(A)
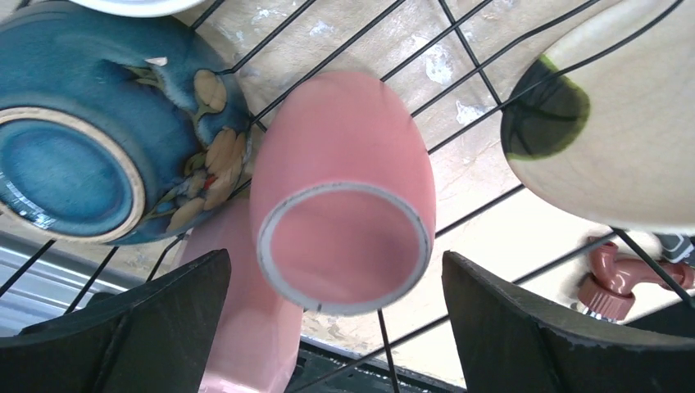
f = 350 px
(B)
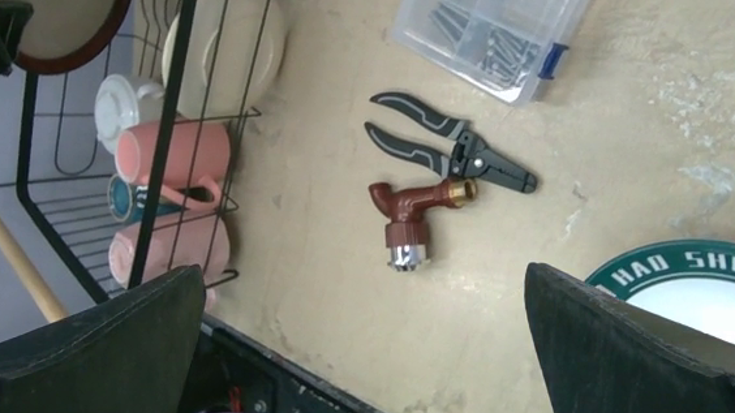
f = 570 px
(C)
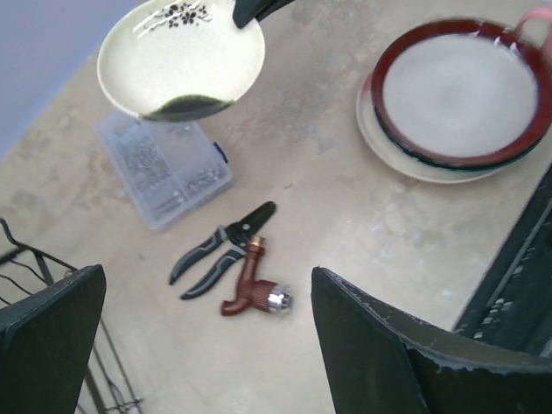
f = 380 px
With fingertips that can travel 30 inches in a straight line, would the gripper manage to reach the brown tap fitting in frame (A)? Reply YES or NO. YES.
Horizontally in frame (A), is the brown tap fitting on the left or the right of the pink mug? Right.
